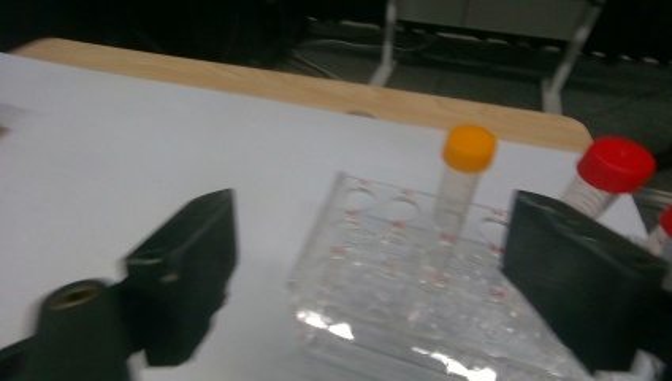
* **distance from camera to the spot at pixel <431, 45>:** 186.4 centimeters
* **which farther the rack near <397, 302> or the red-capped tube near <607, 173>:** the rack
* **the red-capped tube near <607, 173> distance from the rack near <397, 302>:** 9.4 centimeters
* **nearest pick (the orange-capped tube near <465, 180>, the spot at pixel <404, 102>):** the orange-capped tube near <465, 180>
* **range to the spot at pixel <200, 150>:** 32.9 centimeters
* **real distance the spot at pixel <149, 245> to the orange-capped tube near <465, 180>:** 12.3 centimeters
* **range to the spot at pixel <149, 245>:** 6.5 centimeters
